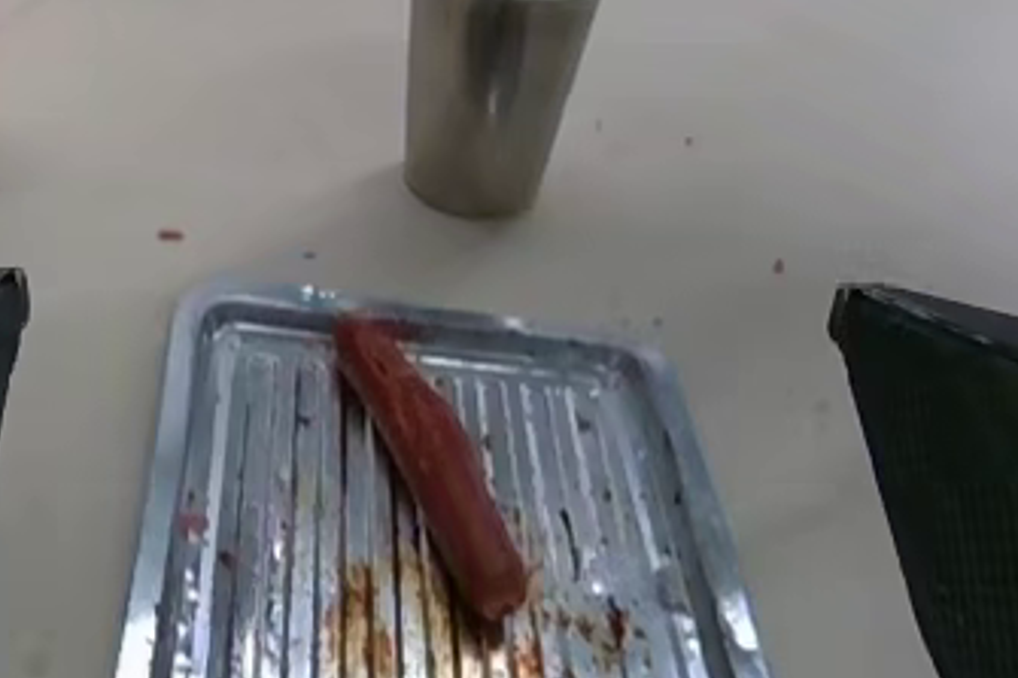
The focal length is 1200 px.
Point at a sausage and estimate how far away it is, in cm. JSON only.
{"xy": [420, 430], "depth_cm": 29.1}
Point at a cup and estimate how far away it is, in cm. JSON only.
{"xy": [493, 44], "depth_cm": 34.6}
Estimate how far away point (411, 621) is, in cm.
26.5
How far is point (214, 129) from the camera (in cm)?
42.1
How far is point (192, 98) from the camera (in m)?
0.435
